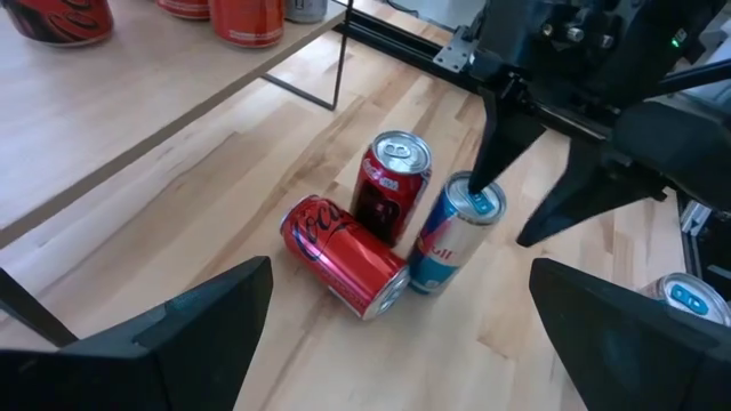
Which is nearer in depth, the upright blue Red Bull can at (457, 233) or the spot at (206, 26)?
The upright blue Red Bull can at (457, 233)
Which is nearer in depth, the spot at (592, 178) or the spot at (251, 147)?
The spot at (592, 178)
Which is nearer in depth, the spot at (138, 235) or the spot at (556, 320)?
The spot at (556, 320)
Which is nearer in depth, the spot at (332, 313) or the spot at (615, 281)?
The spot at (332, 313)
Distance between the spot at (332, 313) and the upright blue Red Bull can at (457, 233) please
0.143 m
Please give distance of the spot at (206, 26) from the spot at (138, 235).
0.211 m
